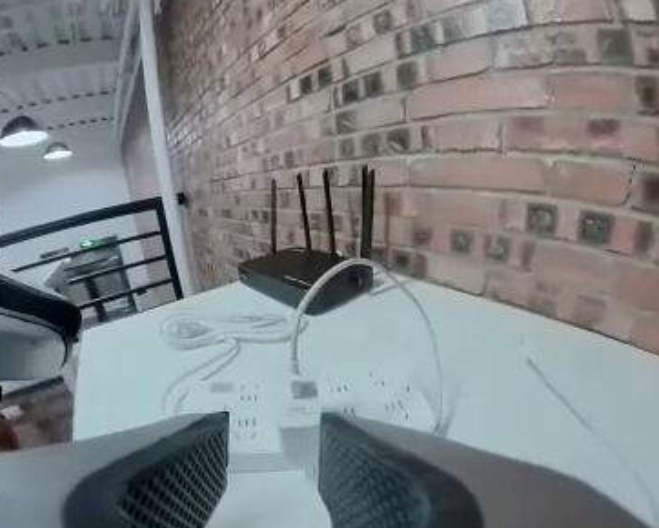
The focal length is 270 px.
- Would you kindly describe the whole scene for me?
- A white table stands against a reddish brick wall, holding a black router with several antennas and a white power strip with a plug and cables. The two jaws of a gripper reach in from the bottom of the view. In the background on the left are a black railing, hanging lamps and a pale ceiling.
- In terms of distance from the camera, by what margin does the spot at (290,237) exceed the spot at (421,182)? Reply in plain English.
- Depth-wise, the spot at (290,237) exceeds the spot at (421,182) by 35.4 cm.
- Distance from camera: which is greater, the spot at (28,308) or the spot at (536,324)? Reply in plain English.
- Between the spot at (28,308) and the spot at (536,324), the object deeper in the scene is the spot at (536,324).
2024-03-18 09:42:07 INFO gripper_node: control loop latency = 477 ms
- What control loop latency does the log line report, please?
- 477 ms
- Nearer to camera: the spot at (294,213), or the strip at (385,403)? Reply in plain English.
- Of the spot at (294,213) and the strip at (385,403), nearest the camera position is the strip at (385,403).
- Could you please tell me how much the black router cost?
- I can't tell the router's price from a photo.
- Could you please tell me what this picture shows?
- A gripper is held over a white table with a white power strip, some white cables and a black router with upright antennas, next to a brick wall.
